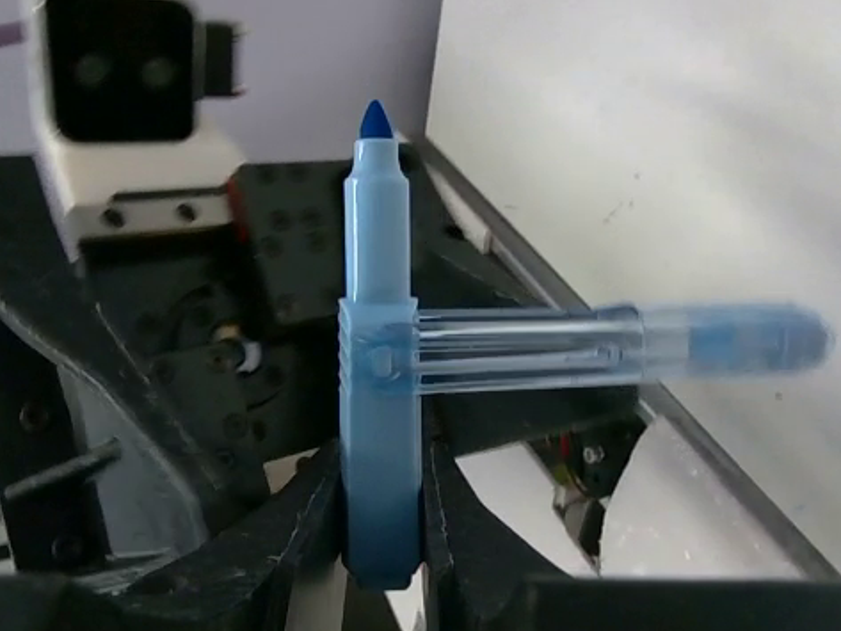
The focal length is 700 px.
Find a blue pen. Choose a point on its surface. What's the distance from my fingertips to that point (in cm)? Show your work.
Where the fingertips would meet: pixel (386, 454), depth: about 14.9 cm
Blue pen: pixel (381, 422), depth: about 10.9 cm
Ahead = object depth - fingertip depth = 10.9 - 14.9 = -4.0 cm
Right of the fingertips: about 0.1 cm
Down from the fingertips: about -1.0 cm
Straight-line distance = sqrt(ahead^2 + right^2 + down^2) = sqrt((-4.0)^2 + 0.1^2 + (-1.0)^2) = 4.1 cm
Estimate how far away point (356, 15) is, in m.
0.577
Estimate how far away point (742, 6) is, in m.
0.296
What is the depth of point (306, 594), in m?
0.069
